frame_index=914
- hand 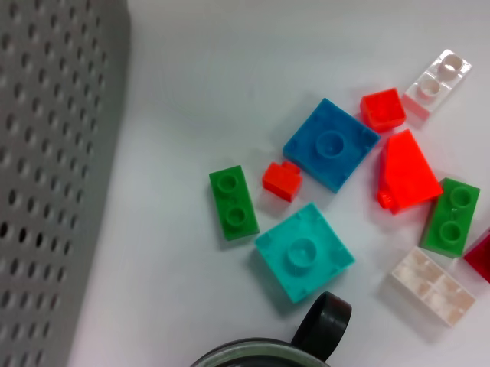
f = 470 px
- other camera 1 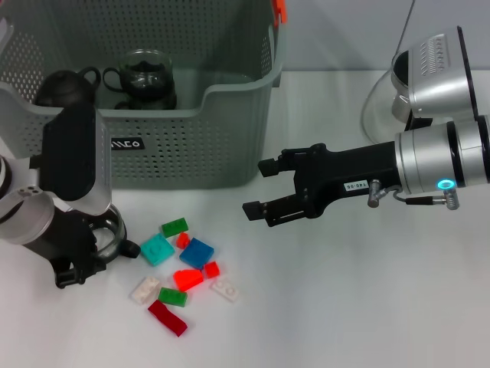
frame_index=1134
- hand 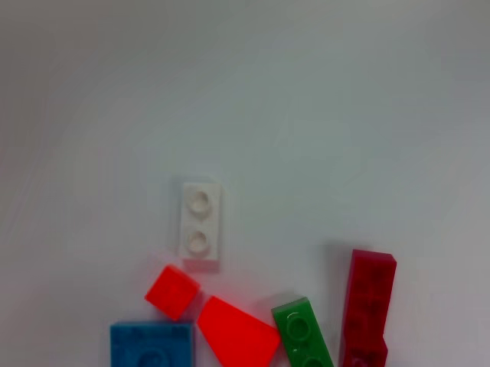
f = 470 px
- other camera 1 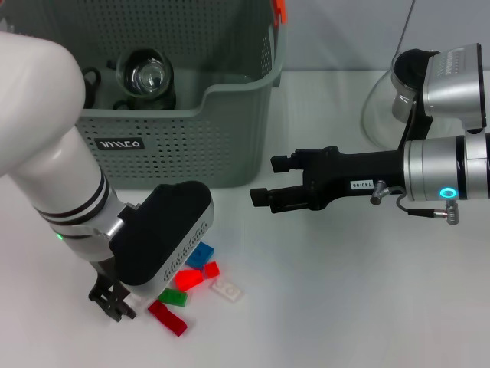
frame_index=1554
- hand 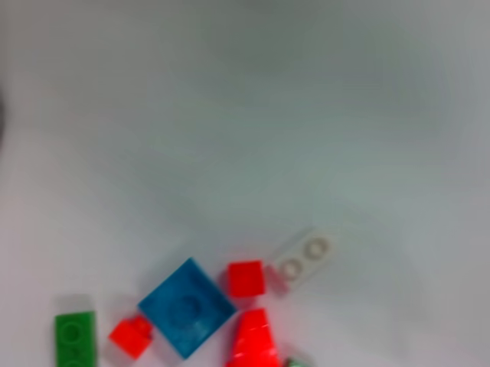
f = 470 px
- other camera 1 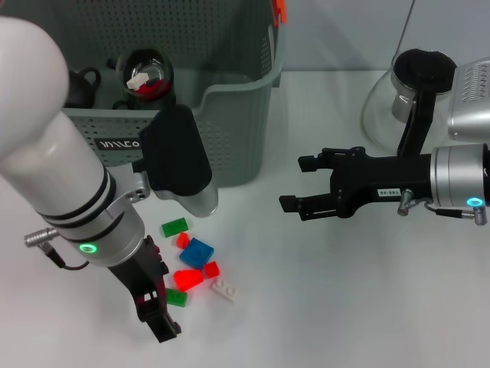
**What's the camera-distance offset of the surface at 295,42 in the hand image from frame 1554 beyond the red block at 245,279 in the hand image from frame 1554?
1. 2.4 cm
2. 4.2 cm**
2. 4.2 cm

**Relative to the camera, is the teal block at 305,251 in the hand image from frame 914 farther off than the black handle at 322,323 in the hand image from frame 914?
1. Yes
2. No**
1. Yes

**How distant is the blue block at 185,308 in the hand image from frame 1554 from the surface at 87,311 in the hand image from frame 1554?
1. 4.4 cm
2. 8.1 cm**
1. 4.4 cm

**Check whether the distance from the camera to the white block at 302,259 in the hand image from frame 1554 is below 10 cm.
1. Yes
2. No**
2. No

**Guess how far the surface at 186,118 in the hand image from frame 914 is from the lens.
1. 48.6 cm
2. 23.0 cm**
2. 23.0 cm

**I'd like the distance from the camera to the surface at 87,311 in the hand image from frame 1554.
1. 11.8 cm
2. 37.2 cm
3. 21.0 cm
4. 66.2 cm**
3. 21.0 cm

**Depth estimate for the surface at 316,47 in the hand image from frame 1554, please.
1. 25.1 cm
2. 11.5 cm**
1. 25.1 cm

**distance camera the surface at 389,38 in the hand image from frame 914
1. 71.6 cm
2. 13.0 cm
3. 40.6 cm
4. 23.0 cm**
4. 23.0 cm

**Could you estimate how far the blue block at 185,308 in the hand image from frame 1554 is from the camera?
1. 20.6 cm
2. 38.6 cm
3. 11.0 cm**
1. 20.6 cm

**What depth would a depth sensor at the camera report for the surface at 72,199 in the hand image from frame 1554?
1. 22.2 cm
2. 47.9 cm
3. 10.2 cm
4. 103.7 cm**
1. 22.2 cm

